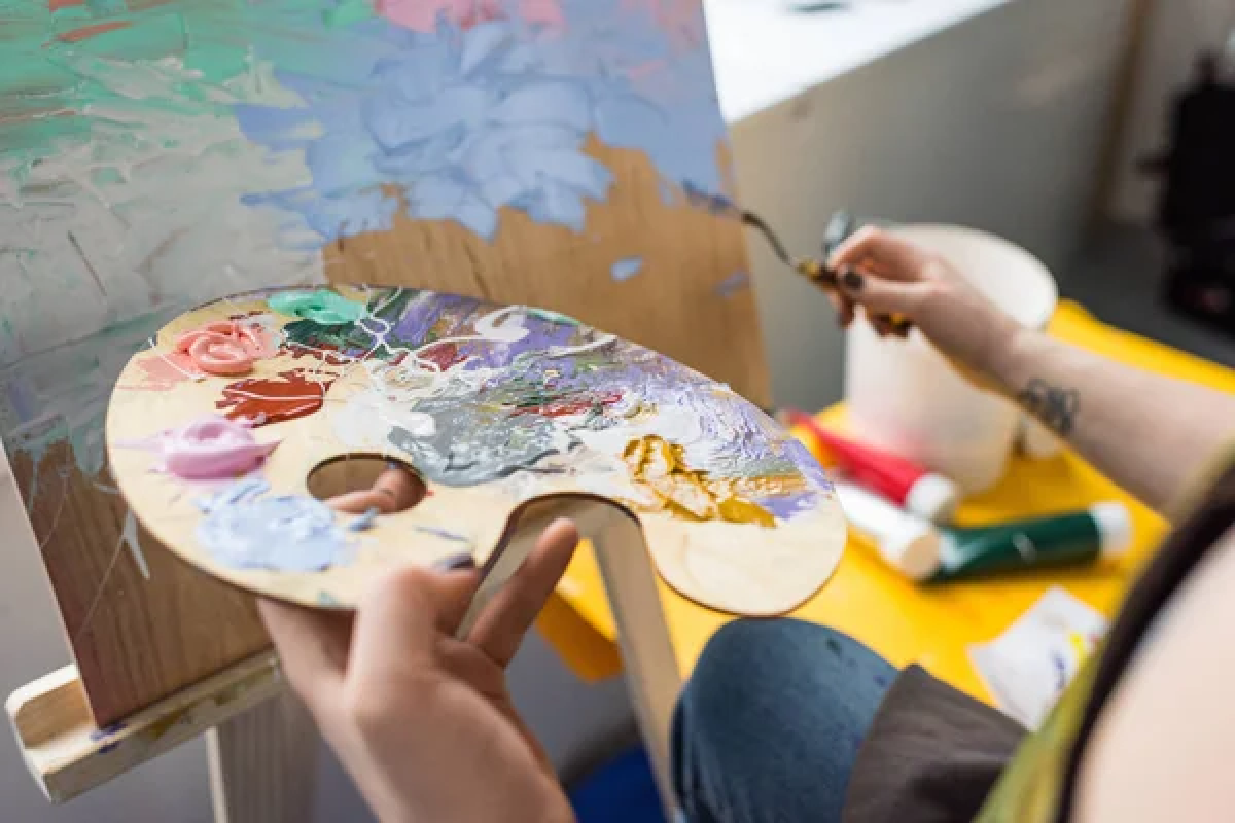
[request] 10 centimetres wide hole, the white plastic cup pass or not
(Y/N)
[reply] N
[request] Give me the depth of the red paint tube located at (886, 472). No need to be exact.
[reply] It's about 113 centimetres away.
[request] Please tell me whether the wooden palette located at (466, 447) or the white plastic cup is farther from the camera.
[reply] That's the white plastic cup.
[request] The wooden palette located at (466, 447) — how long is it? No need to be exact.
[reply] That's around 34 centimetres.
